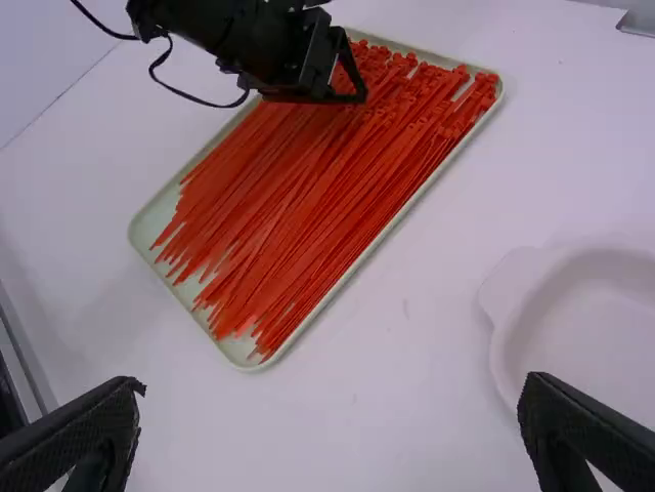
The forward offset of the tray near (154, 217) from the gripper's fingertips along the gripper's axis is 36 cm.
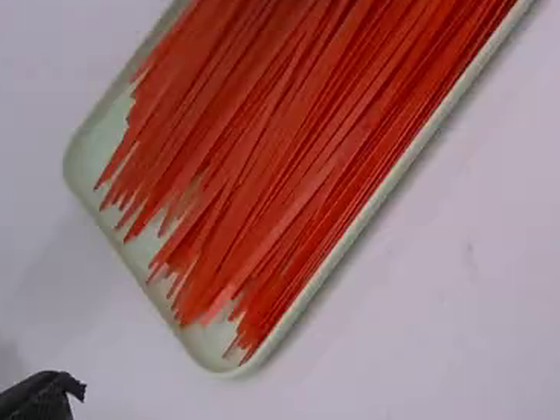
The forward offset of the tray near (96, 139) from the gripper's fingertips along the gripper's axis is 35 cm.
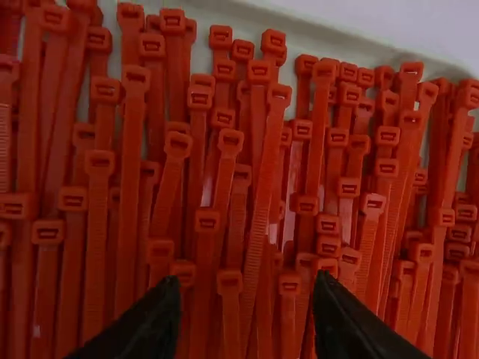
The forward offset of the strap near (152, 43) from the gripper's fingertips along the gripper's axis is 5 cm.
